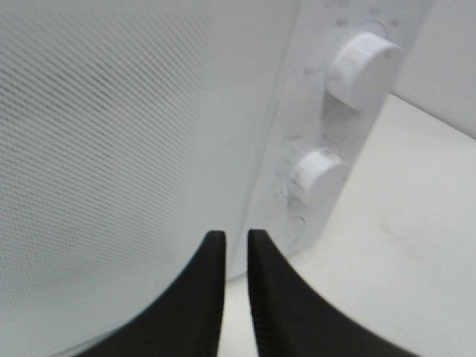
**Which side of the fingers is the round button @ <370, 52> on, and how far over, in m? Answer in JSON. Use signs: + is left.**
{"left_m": -0.066}

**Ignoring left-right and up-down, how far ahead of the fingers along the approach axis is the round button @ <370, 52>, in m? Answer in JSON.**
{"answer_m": 0.083}

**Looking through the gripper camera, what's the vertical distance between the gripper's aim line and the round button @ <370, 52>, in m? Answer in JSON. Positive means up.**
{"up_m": 0.059}

